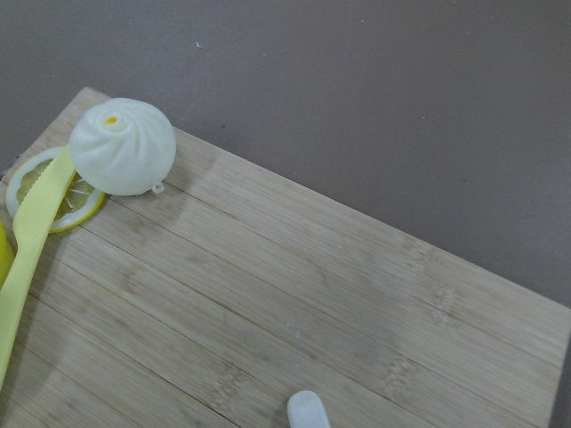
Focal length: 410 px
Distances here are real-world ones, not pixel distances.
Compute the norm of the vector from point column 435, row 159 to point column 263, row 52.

about 15 cm

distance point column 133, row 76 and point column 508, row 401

about 32 cm

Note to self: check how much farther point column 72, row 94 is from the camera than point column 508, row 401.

about 10 cm

